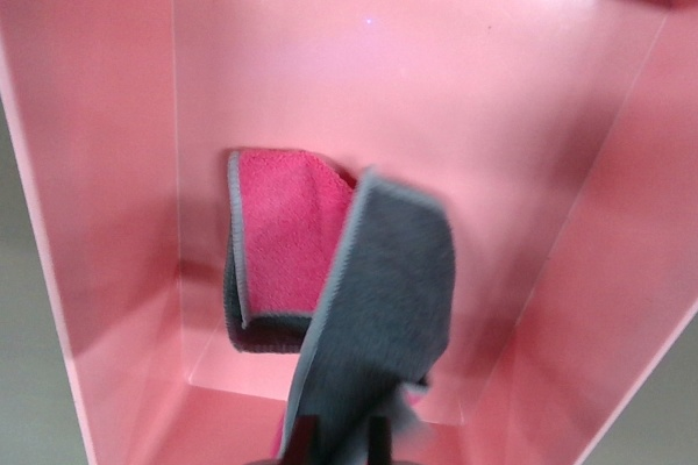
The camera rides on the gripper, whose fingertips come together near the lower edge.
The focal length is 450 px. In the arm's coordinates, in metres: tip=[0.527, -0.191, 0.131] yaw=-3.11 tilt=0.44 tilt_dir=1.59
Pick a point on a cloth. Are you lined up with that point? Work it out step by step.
Cloth: at (349, 290)
Where the gripper would land: (345, 444)
Error right in the picture ≈ 0.000 m
Error up in the picture ≈ 0.036 m
Picture right, in the arm's axes = (cos(yaw), sin(yaw)) = (cos(-3.11), sin(-3.11)) = (-1.000, -0.032)
Picture up, in the arm's axes = (-sin(yaw), cos(yaw)) = (0.032, -1.000)
Move = error right · picture right + error up · picture up = 0.000 · (-1.000, -0.032) + 0.036 · (0.032, -1.000) = (0.001, -0.036) m
Goal = tip + move = (0.527, -0.191) + (0.001, -0.036) = (0.528, -0.227) m
Distance to move = √(0.001² + (-0.036)²) = 0.036 m
Lined up (within 0.02 m)? 0.036 ≥ 0.02, so no
